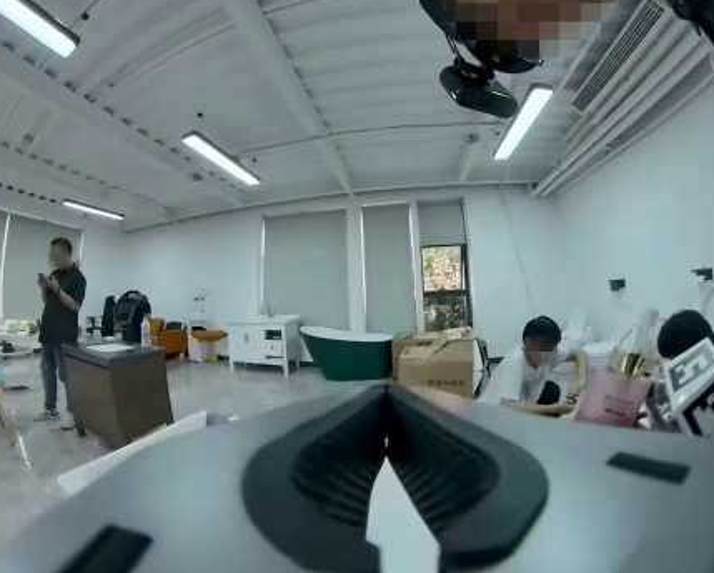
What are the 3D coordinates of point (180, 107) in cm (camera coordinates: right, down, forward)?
(-173.8, -165.4, 181.7)

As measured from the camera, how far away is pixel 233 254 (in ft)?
14.012

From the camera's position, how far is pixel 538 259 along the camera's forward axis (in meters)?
3.183

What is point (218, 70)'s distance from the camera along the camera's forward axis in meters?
1.483

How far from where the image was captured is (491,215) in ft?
11.038

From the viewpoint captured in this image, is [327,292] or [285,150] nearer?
[285,150]

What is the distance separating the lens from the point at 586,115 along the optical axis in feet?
5.208

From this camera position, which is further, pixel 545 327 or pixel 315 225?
pixel 315 225

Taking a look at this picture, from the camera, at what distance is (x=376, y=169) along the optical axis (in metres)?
3.377

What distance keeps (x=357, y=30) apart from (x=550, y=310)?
407.7cm

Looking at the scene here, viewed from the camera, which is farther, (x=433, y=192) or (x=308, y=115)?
(x=433, y=192)

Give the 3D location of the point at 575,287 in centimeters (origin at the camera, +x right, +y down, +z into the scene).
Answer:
(313.2, 7.9, 289.0)

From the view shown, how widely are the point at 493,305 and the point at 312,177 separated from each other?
3335mm

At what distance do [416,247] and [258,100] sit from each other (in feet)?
9.327

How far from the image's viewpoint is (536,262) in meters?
3.191

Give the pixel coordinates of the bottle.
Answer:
(613, 397)

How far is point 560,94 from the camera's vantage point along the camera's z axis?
1509mm

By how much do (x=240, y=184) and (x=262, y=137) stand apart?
1391 millimetres
